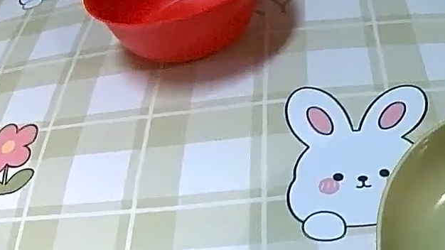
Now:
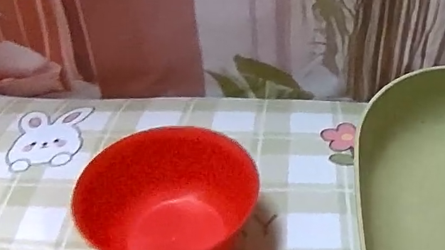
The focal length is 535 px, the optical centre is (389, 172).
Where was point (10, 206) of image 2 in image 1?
[23, 36]
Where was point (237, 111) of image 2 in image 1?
out of view
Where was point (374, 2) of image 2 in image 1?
out of view
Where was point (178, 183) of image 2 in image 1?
out of view
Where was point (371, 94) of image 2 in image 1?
out of view
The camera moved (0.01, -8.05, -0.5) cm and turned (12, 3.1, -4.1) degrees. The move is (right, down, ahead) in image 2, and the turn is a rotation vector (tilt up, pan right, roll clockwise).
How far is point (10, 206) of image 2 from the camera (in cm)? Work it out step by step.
In image 1: (23, 36)
Lens distortion: too large to triangulate
Depth: about 32.7 cm
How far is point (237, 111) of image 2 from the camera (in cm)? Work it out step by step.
In image 1: out of view, so can't triangulate
Depth: about 45.3 cm
